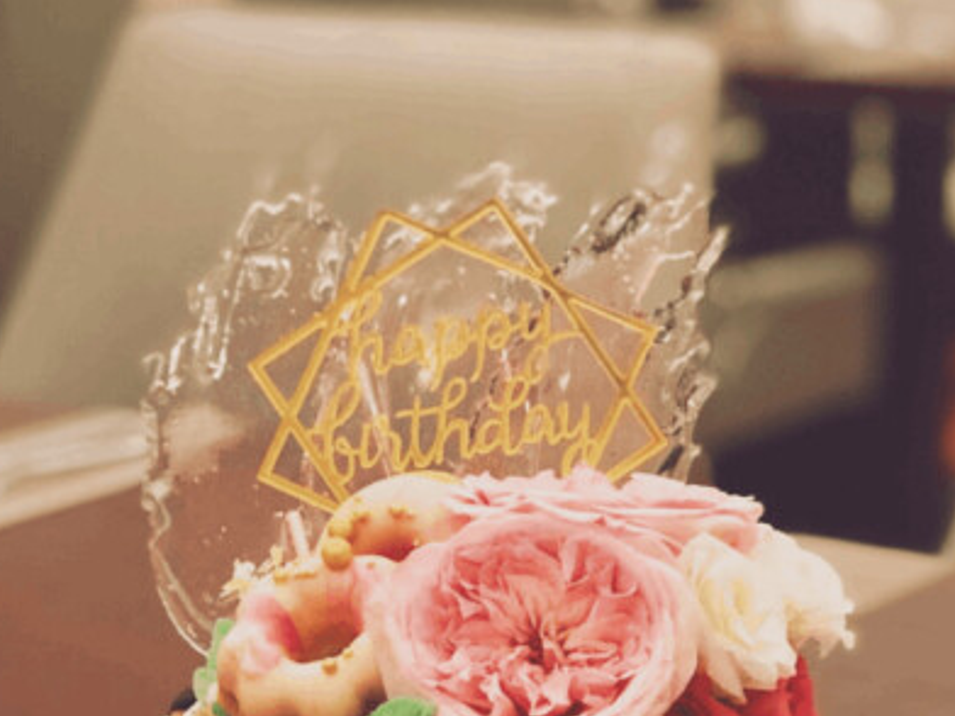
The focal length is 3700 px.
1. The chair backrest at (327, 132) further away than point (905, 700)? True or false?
true
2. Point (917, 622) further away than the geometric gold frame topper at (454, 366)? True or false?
true
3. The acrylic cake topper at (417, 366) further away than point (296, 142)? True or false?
false
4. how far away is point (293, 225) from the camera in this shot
Depth: 115.9cm.
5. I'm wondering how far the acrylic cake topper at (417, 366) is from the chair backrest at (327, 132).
Roughly 103.5cm.
